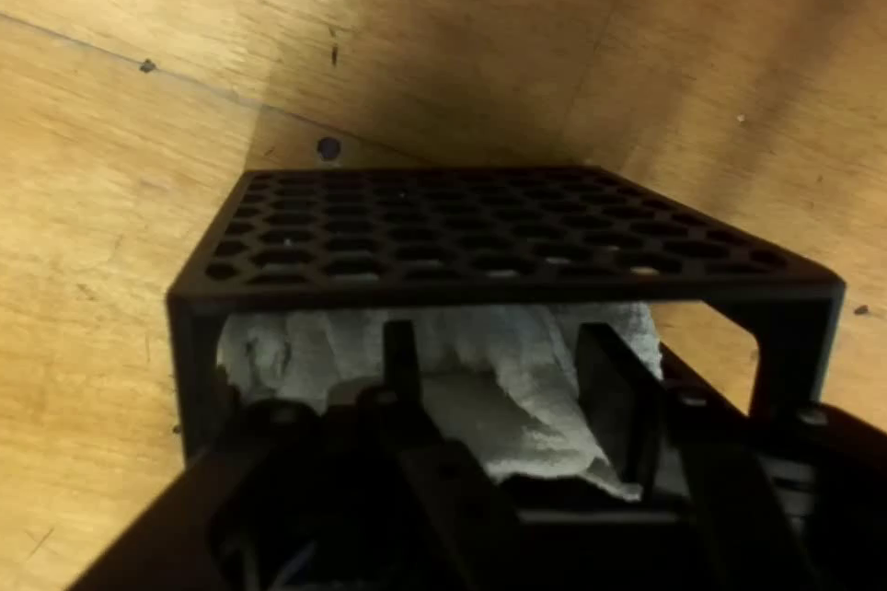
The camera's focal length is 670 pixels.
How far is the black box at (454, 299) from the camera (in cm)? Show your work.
Actual size ≈ 13.0 cm
Opposite edges: (168, 317), (839, 276)
Size in pixels = √((839 - 168)² + (317 - 276)²) = 672 px
Distance = focal length · actual size / size in pixels = 670 · 13.0 / 672 = 13.0 cm
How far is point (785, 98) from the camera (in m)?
0.256
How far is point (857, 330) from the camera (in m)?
0.292
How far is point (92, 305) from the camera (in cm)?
26.3
